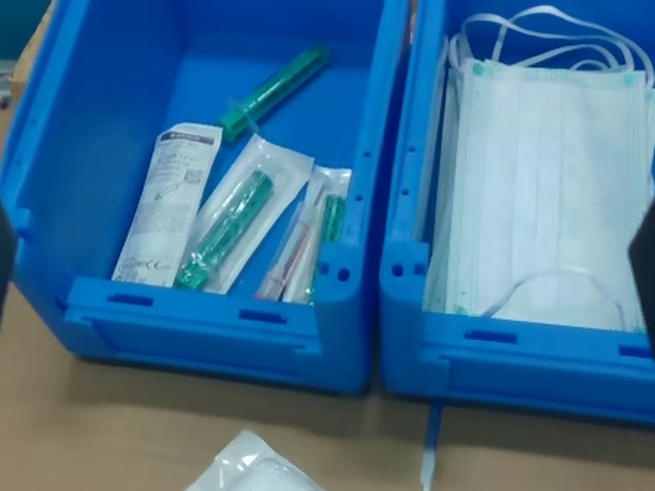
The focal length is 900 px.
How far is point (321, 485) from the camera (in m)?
0.402
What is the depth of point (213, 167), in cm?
48.9
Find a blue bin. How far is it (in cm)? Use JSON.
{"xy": [126, 69], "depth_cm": 45.4}
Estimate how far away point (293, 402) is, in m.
0.430
